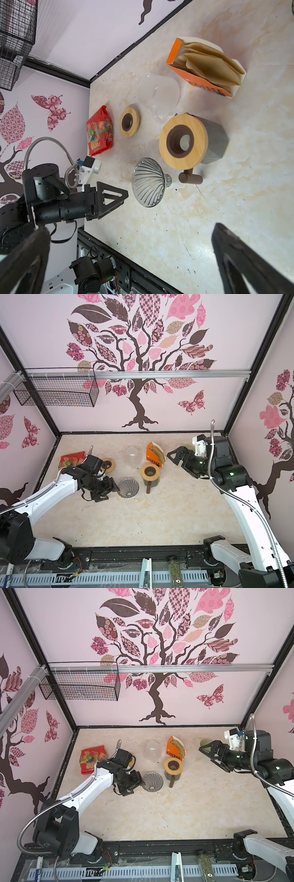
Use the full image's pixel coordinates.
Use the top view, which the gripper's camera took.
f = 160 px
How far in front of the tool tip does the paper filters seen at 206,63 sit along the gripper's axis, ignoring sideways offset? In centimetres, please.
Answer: 30.6 centimetres ahead.
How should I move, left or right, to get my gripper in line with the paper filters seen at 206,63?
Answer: It's right for the paper filters seen at 206,63.
